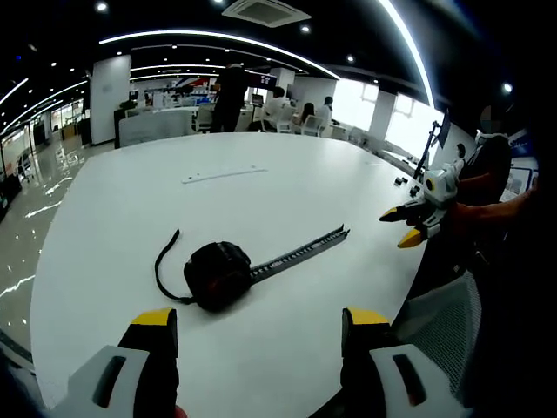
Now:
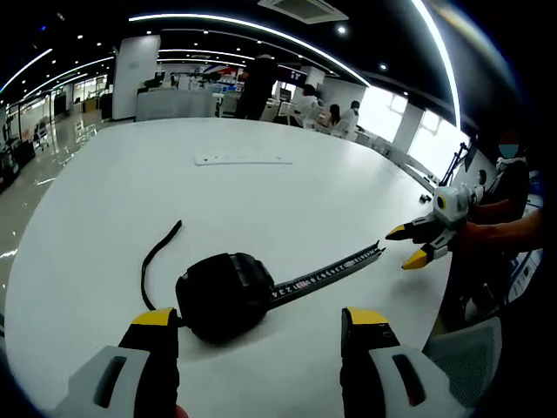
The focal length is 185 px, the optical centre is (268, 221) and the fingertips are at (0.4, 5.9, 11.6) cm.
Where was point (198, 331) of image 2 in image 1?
[202, 303]
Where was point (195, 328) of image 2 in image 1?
[199, 302]
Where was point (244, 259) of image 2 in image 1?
[226, 245]
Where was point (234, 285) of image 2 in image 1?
[223, 264]
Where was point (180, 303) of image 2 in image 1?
[188, 283]
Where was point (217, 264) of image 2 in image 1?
[210, 250]
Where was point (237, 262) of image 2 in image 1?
[222, 247]
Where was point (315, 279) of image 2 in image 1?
[287, 259]
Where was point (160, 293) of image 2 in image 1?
[171, 282]
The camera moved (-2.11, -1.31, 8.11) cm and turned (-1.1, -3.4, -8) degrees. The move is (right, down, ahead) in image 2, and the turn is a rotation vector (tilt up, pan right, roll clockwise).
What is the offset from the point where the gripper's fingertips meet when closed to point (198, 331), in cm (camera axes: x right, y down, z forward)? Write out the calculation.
Same point in image 1: (202, 303)
Lens distortion: too large to triangulate
Estimated depth ≈ 13.3 cm
Right of the camera ≈ -6.1 cm
Down from the camera ≈ 9.6 cm
Offset = (right, down, depth) - fingertips = (-6.1, 9.6, 13.3) - (0.4, 5.9, 11.6) = (-6.5, 3.7, 1.7) cm
Between the fingers? no
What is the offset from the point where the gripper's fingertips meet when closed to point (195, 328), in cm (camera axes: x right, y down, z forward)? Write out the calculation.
Same point in image 1: (199, 302)
Lens distortion: too large to triangulate
Estimated depth ≈ 12.8 cm
Right of the camera ≈ -6.2 cm
Down from the camera ≈ 9.0 cm
Offset = (right, down, depth) - fingertips = (-6.2, 9.0, 12.8) - (0.4, 5.9, 11.6) = (-6.6, 3.1, 1.2) cm
Between the fingers? no
